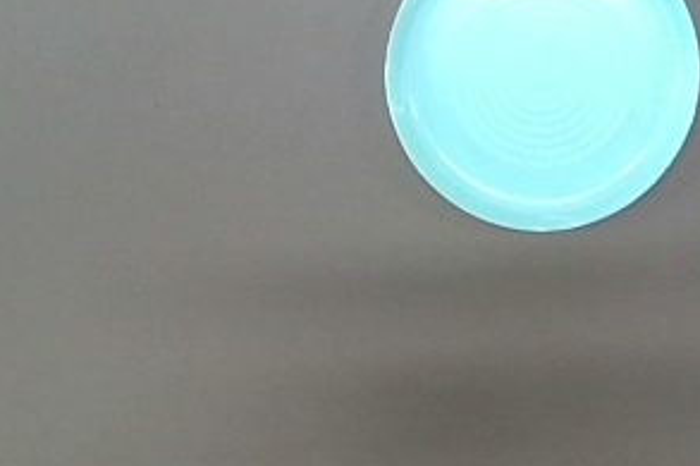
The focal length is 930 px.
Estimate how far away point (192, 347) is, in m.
0.61
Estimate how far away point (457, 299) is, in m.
0.59
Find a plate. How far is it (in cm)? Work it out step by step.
Pixel: (543, 48)
Edges: (385, 72), (698, 72)
Apparent span = 698 - 385 = 313 px
Physical span ≈ 18.6 cm
Distance from the camera = focal length × physical span / apparent span = 930 × 18.6 / 313 = 55.3 cm
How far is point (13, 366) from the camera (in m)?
0.62
